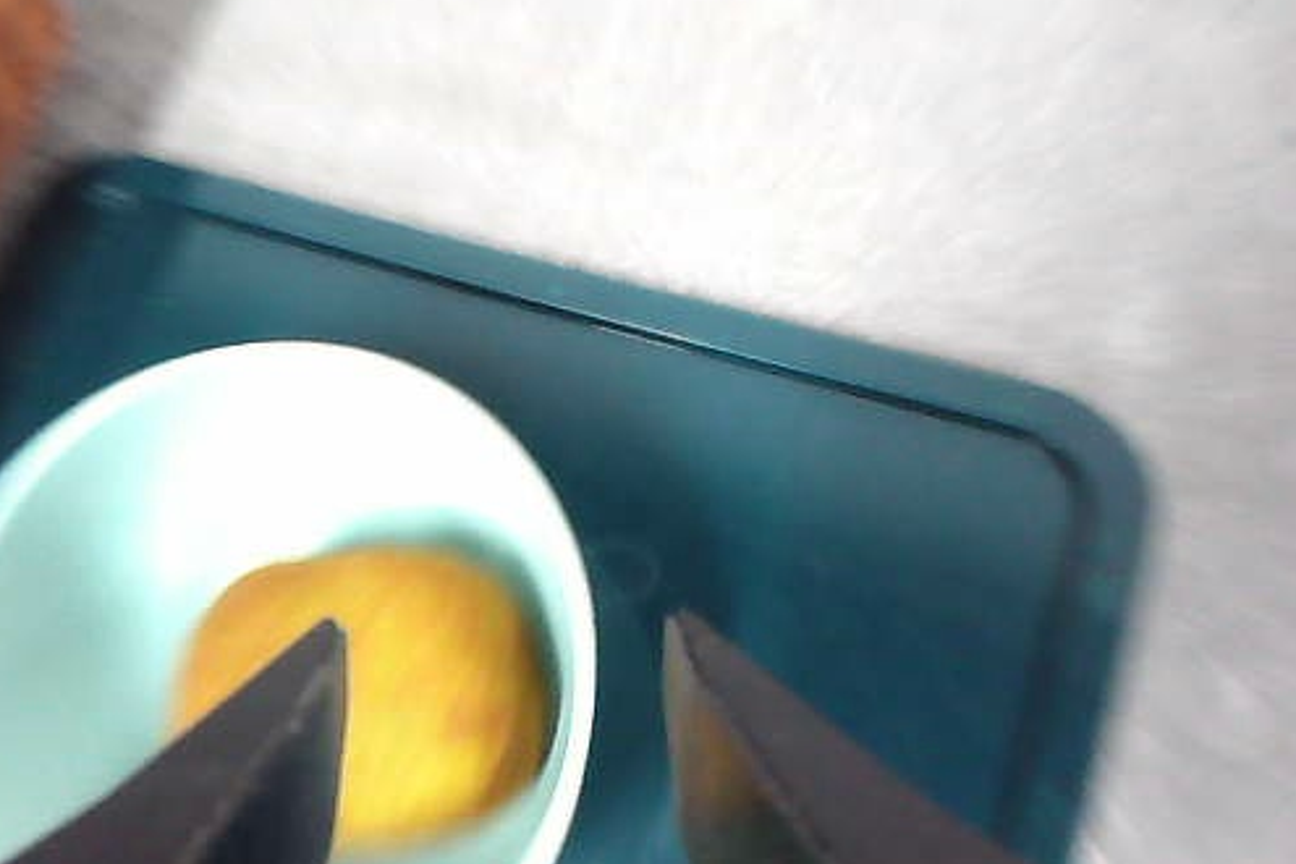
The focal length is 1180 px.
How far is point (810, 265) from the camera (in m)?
0.264
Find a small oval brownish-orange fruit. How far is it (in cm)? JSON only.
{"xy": [386, 697], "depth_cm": 20.4}
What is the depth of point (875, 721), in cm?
22.9
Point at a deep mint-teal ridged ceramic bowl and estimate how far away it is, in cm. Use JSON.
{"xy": [74, 640], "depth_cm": 23.3}
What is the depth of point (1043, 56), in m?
0.269
